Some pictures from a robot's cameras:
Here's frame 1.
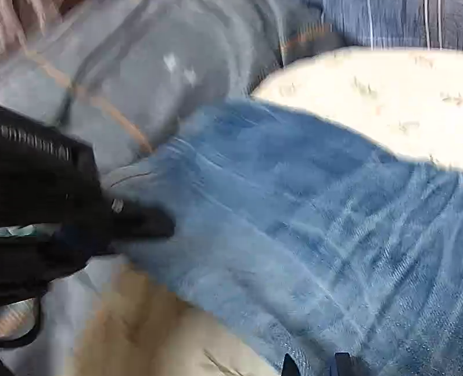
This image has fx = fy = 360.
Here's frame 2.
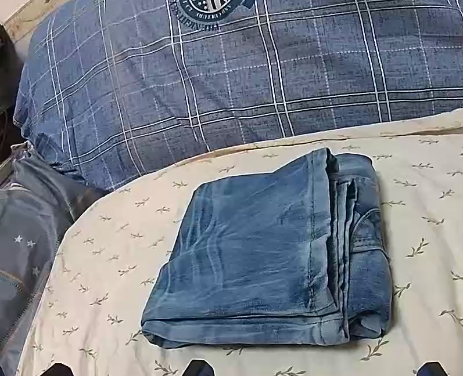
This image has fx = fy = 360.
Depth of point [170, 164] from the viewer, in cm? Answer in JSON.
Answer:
{"result_cm": 70.9}
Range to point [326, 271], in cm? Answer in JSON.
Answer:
{"result_cm": 24.3}
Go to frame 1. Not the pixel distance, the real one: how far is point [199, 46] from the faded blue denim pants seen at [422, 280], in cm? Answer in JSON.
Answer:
{"result_cm": 38.9}
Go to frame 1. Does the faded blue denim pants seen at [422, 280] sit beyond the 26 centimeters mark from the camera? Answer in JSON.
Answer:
{"result": false}
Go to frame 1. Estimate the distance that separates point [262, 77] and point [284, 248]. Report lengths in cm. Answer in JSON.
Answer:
{"result_cm": 29.2}
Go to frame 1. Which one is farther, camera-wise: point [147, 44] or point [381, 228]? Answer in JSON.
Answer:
{"result": "point [147, 44]"}
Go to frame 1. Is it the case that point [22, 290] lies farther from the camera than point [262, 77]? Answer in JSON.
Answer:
{"result": false}
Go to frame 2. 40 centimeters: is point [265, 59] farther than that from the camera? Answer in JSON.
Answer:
{"result": true}
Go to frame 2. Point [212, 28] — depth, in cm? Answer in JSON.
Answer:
{"result_cm": 62.5}
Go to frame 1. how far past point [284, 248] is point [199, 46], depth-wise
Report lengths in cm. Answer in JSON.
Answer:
{"result_cm": 25.1}
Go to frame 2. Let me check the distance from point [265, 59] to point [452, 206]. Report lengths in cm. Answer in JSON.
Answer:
{"result_cm": 40.6}
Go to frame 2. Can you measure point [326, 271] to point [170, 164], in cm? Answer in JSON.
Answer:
{"result_cm": 51.5}
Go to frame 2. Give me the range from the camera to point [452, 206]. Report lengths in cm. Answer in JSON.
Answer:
{"result_cm": 33.5}
